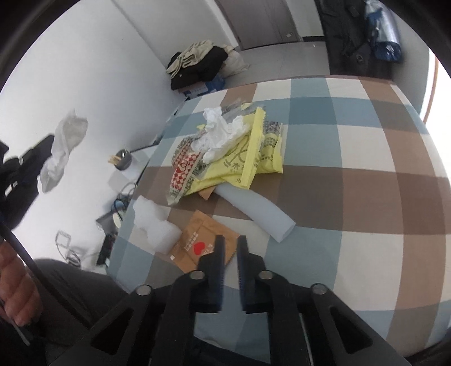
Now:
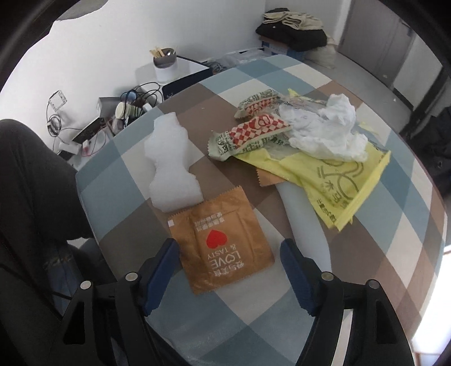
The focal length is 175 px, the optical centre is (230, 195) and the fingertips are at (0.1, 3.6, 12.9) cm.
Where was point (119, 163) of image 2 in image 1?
[129, 245]
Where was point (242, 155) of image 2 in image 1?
[188, 191]
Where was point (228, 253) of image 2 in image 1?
[209, 250]
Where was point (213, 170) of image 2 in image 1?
[179, 211]
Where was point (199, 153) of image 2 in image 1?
[167, 208]
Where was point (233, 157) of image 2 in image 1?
[184, 196]
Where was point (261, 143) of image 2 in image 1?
[193, 175]
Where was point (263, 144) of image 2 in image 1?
[195, 175]
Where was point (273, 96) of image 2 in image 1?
[188, 141]
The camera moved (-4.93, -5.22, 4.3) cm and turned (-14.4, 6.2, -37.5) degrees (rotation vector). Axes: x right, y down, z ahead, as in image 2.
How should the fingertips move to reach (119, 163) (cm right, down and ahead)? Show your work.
In image 1: (129, 245)
Lens distortion: large, but it mostly cancels out here
With the camera's turn undone = (129, 245) rotated by (14.4, -6.2, 37.5) degrees = (106, 121)
Disparity in y = 121 - 163 = -42 px
Pixels from centre = 121 - 195 = -74 px
Depth = (focal length * move down - pixels from centre * move ahead) / disparity = (175 * (-5.22) - (-74) * 4.3) / (-42) = (-913.5 - (-318.2)) / (-42) = -595.3 / (-42) = 14.2 cm
Right of the camera: about -10.6 cm
Down from the camera: about -3.1 cm
From the fingertips = (right, down, depth) - fingertips = (-10.6, -3.1, 14.2) - (0.1, 3.6, 12.9) = (-10.7, -6.7, 1.3) cm
If I closed now, would that point be between the fingertips? no
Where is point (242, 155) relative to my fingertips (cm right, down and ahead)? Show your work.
In image 1: (188, 191)
Lens distortion: small
With the camera's turn undone = (188, 191) rotated by (14.4, -6.2, 37.5) degrees = (193, 114)
Disparity in x = 193 - 242 = -49 px
Pixels from centre = 193 - 230 = -37 px
Depth = (focal length * move right - pixels from centre * move ahead) / disparity = (175 * (-4.93) - (-37) * 4.3) / (-49) = (-862.75 - (-159.1)) / (-49) = -703.65 / (-49) = 14.4 cm
Right of the camera = (x - centre x) * depth / focal length = (242 - 230) * 14.4 / 175 = 1.0 cm
Down from the camera = (y - centre y) * depth / focal length = (155 - 195) * 14.4 / 175 = -3.3 cm
From the fingertips = (right, down, depth) - fingertips = (1.0, -3.3, 14.4) - (0.1, 3.6, 12.9) = (0.9, -6.9, 1.5) cm
If I closed now, would that point be between the fingertips? no
